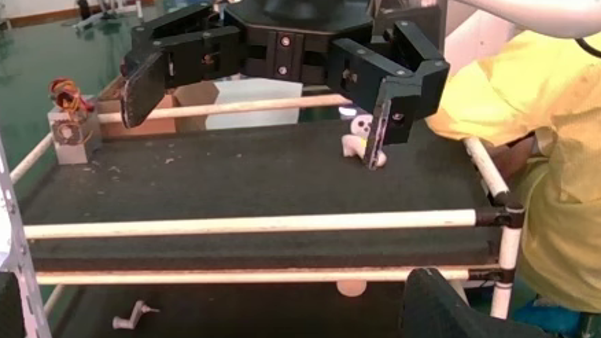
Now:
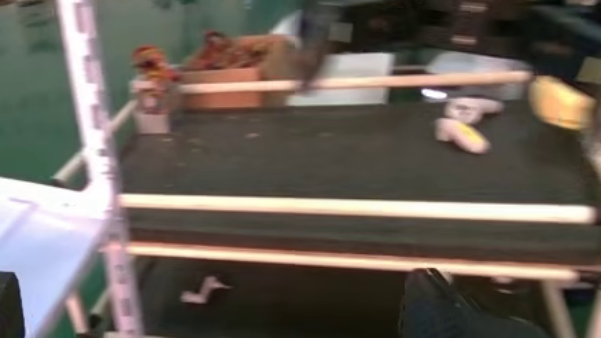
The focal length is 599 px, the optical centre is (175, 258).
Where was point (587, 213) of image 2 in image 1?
[474, 216]
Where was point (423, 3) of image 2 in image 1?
[244, 39]
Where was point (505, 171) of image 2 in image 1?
[402, 181]
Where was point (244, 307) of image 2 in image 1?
[173, 329]
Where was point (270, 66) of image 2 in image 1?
[184, 93]
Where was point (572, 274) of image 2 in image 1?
[466, 273]
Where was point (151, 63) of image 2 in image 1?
[66, 95]
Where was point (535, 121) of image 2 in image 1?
[428, 134]
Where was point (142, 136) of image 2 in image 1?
[61, 167]
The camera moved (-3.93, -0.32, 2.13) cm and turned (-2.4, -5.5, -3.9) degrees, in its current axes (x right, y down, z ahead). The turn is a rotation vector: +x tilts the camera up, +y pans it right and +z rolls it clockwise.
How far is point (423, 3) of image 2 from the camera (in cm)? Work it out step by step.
Match in image 1: (244, 39)
Lens distortion: small
Corrected for the turn = (244, 39) rotated by (2.4, 5.5, 3.9) degrees = (321, 13)
Parallax in x = 321 − 423 = -102 px
Pixels from centre = 321 − 175 = 146 px
Depth = (focal length × move right − pixels from centre × move ahead) ÷ parallax = (599 × (-3.93) − 146 × 2.13) ÷ (-102) = (-2354.07 − 310.98) ÷ (-102) = -2665.05 ÷ (-102) = 26.1 cm
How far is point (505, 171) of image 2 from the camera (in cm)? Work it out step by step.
Match in image 1: (402, 181)
Lens distortion: small
Corrected for the turn = (402, 181) rotated by (2.4, 5.5, 3.9) degrees = (478, 170)
Parallax in x = 478 − 505 = -27 px
Pixels from centre = 478 − 175 = 303 px
Depth = (focal length × move right − pixels from centre × move ahead) ÷ parallax = (599 × (-3.93) − 303 × 2.13) ÷ (-27) = (-2354.07 − 645.39) ÷ (-27) = -2999.46 ÷ (-27) = 111.1 cm
